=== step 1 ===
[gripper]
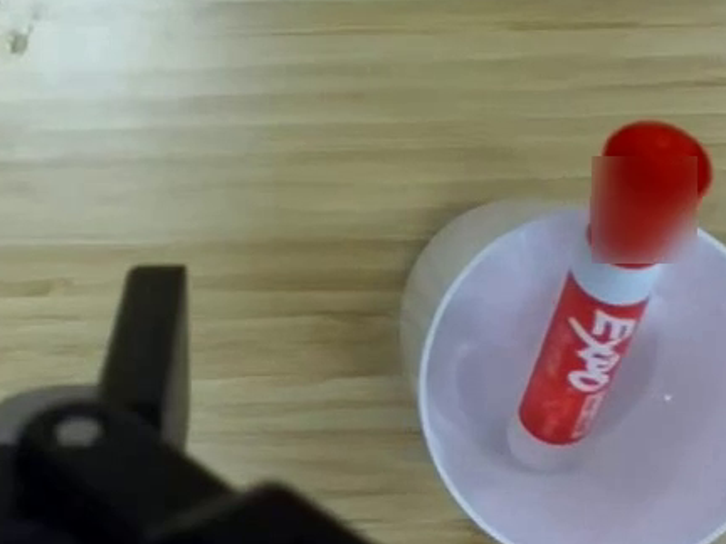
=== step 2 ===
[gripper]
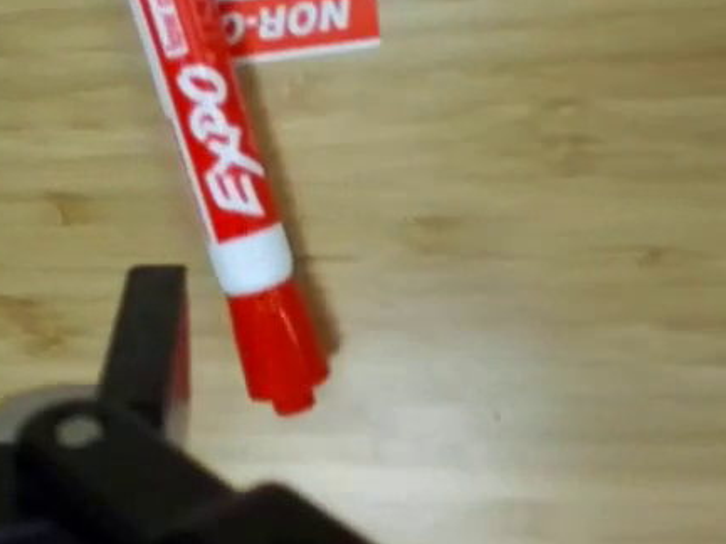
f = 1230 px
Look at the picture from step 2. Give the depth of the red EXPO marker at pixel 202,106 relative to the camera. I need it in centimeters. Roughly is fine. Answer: 25 cm
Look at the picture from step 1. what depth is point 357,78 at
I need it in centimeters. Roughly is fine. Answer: 32 cm
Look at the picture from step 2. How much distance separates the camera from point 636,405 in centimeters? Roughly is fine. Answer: 27 cm
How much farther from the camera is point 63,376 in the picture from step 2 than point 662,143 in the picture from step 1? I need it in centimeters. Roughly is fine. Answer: 9 cm
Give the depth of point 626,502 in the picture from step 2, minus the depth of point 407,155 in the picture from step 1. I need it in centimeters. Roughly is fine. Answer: -5 cm
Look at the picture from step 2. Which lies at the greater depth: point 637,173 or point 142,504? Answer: Point 637,173
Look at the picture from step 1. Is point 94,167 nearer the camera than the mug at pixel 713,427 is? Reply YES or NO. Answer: NO
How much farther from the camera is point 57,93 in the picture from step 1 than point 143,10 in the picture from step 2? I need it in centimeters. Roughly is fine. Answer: 7 cm
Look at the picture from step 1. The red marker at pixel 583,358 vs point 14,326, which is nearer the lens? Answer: The red marker at pixel 583,358
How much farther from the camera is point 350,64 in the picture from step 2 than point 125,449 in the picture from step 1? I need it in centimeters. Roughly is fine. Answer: 15 cm
